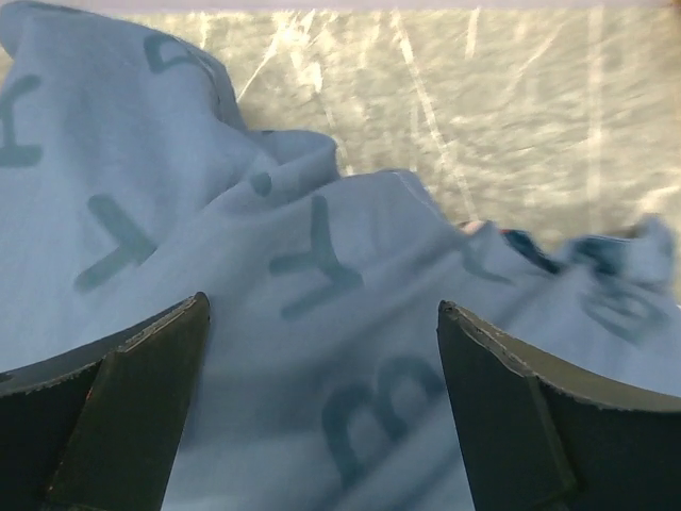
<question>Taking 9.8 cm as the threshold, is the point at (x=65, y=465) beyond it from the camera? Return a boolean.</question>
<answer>False</answer>
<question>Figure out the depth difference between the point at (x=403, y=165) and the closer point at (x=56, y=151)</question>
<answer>Roughly 20.6 cm.</answer>
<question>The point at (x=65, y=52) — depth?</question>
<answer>Roughly 22.2 cm.</answer>
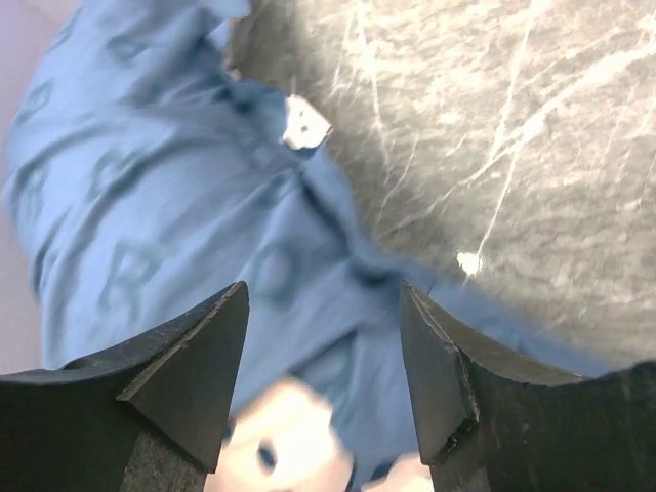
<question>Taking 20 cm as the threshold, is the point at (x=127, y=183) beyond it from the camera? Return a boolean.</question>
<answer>True</answer>
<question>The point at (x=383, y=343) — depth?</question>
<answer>Roughly 23.2 cm.</answer>
